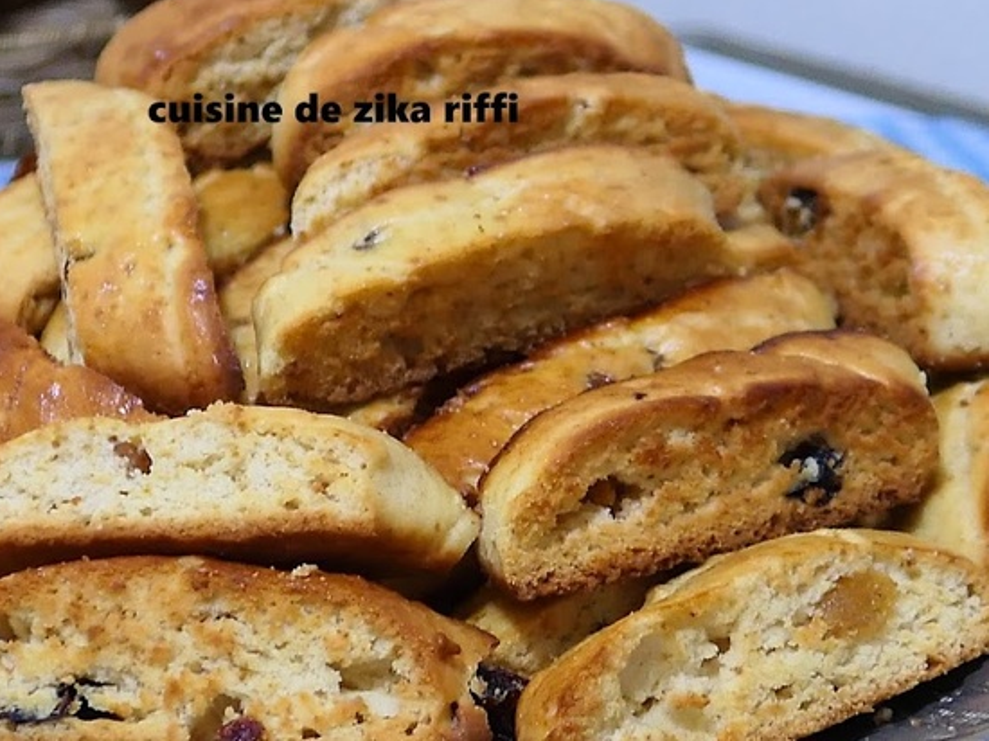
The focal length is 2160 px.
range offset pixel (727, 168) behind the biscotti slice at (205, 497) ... 97 millimetres
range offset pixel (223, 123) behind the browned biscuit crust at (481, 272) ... 63 millimetres
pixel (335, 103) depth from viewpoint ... 400 millimetres
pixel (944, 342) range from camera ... 377 millimetres
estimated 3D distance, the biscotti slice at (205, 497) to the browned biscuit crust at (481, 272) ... 71 millimetres
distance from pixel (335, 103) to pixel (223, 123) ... 34 millimetres
